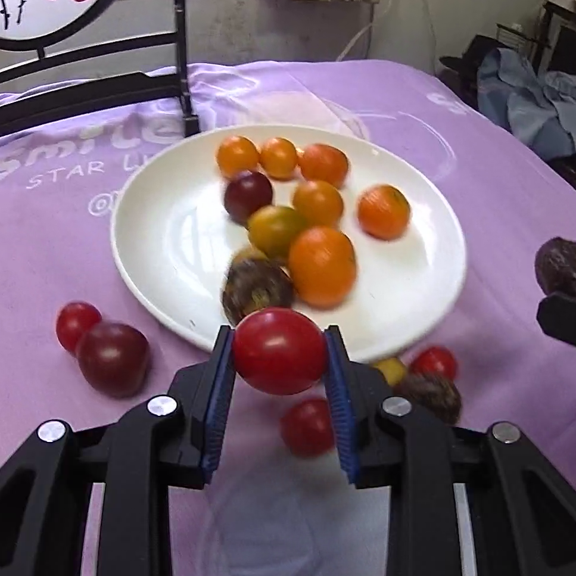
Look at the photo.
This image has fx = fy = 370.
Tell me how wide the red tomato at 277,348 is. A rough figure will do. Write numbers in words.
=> Twenty-nine millimetres.
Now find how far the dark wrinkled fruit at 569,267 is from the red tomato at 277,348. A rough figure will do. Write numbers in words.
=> One hundred thirteen millimetres.
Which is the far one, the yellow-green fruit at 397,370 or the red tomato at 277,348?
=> The yellow-green fruit.
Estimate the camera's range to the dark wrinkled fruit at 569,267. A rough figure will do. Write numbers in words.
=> One hundred seven millimetres.
